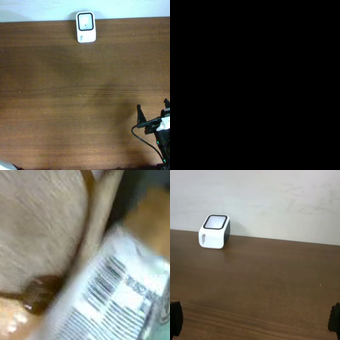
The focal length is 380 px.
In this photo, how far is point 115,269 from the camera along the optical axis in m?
0.177

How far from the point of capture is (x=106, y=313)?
0.587 ft

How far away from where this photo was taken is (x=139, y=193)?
20.9 cm

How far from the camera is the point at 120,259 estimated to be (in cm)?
17.6

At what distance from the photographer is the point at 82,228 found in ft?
0.669

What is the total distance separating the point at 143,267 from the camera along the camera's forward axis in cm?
17.2

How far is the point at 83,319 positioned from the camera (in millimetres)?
186

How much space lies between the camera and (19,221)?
200mm

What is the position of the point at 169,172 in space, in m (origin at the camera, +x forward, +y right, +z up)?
(0.205, 0.046, 0.045)

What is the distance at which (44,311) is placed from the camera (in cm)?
21.3

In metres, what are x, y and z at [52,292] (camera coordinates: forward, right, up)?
(0.211, -0.016, -0.020)
